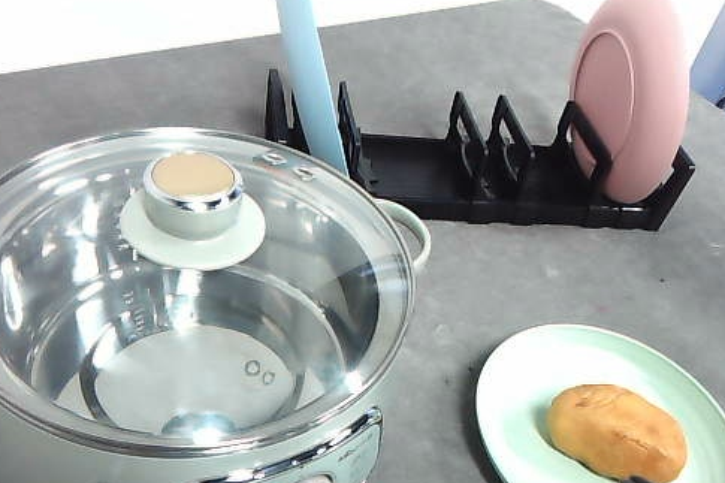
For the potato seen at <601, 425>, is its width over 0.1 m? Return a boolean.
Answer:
False
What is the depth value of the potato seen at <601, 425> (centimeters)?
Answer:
46.5 cm or so.
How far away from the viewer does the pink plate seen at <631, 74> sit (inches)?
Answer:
That's 23.5 in.
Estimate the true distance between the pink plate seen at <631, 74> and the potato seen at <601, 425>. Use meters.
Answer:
Somewhere around 0.326 m.
